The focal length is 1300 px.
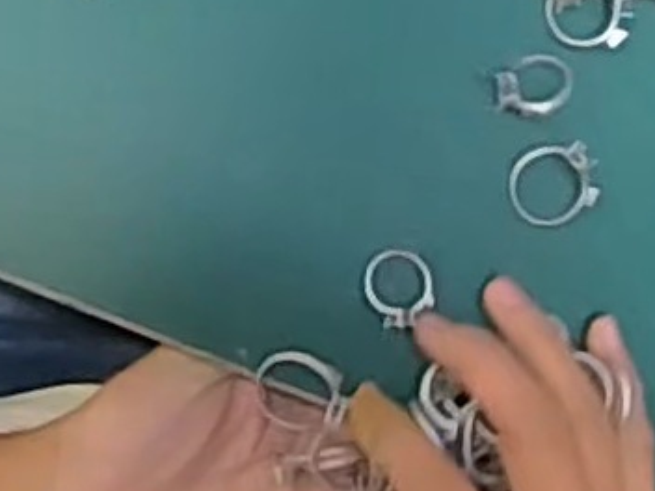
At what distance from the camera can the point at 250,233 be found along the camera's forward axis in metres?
0.35

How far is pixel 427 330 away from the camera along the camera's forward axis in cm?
34.7

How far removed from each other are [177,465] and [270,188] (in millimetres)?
82

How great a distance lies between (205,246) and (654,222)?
0.12 meters

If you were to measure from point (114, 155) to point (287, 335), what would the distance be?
67mm

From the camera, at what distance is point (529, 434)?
0.33m

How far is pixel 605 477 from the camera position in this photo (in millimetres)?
336

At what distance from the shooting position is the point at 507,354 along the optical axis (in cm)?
33.8

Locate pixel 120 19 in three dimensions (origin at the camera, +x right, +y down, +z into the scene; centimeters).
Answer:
(-5.4, -5.9, 34.2)

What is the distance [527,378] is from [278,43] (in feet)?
0.36

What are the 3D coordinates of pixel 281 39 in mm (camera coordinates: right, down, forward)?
(-12, -55, 348)

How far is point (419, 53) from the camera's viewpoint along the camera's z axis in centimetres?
35.1

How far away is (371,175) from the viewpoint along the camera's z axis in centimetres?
35.3

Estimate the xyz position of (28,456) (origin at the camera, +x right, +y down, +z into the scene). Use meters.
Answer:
(-0.082, 0.058, 0.361)

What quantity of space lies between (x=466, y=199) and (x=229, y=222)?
2.55 inches

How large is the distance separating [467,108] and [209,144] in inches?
2.78

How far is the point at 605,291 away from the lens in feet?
1.19

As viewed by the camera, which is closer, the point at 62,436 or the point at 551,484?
the point at 551,484

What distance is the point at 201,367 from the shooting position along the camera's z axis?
36.8 cm
